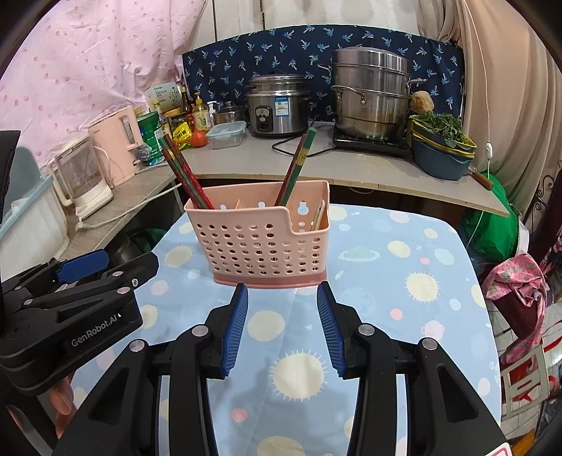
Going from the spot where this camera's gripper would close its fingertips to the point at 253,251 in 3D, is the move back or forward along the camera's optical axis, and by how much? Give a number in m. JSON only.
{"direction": "forward", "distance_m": 0.160}

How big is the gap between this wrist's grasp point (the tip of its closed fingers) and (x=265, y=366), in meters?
0.171

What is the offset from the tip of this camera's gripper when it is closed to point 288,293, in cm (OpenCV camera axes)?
(0.7, 5.2, 19.4)

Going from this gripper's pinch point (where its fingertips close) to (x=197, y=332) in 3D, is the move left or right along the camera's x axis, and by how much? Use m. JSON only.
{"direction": "left", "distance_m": 0.034}

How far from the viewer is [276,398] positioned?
0.206m

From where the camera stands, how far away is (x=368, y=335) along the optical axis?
0.237 feet

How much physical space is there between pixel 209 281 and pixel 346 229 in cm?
28.0

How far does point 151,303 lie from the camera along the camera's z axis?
0.318 meters

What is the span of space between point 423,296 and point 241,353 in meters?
0.288

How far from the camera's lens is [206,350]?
7.0 centimetres

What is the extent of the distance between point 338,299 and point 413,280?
141 mm

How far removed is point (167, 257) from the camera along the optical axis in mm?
404

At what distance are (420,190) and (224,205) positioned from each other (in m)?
0.483

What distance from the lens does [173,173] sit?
0.567 metres

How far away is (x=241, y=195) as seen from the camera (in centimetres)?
30.8

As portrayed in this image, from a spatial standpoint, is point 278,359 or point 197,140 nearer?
point 278,359

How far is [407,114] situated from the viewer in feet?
1.934

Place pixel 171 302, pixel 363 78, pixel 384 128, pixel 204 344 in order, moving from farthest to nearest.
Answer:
pixel 384 128 > pixel 363 78 > pixel 171 302 > pixel 204 344

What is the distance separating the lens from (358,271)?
0.342 m

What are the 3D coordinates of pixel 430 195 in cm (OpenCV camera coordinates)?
(39.1, -10.8, 47.5)

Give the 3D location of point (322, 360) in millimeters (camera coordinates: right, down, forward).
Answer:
(50, 157, 239)

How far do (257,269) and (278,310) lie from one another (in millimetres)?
68

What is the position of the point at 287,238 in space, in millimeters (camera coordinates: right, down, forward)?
(6, 4, 273)

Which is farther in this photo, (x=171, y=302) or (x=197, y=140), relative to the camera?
(x=197, y=140)

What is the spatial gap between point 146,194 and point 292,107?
1.928 feet

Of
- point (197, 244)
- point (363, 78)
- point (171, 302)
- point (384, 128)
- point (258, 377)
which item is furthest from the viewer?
point (384, 128)
